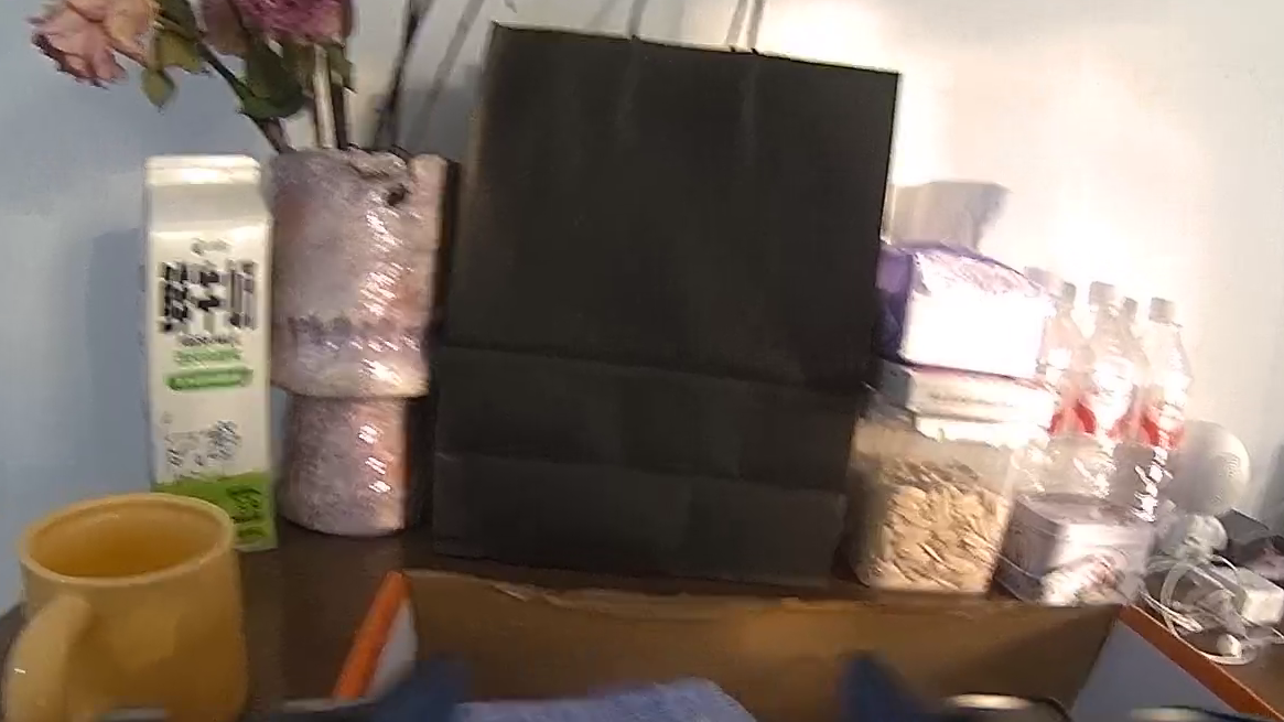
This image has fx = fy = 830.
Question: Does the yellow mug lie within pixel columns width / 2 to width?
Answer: no

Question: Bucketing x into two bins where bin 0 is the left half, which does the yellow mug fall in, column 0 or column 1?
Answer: column 0

